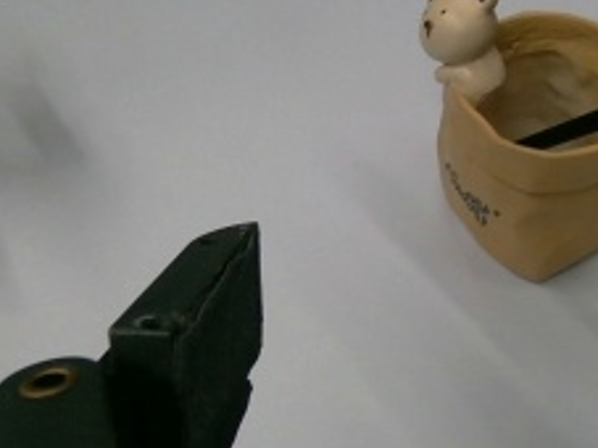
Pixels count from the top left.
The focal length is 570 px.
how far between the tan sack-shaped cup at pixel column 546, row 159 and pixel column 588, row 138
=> approximately 6.1 cm
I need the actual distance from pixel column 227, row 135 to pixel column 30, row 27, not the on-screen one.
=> approximately 24.9 cm
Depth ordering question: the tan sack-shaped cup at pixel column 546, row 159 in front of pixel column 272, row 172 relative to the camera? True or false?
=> true
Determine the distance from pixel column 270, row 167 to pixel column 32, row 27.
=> approximately 28.7 cm
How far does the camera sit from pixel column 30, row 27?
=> approximately 48.1 cm
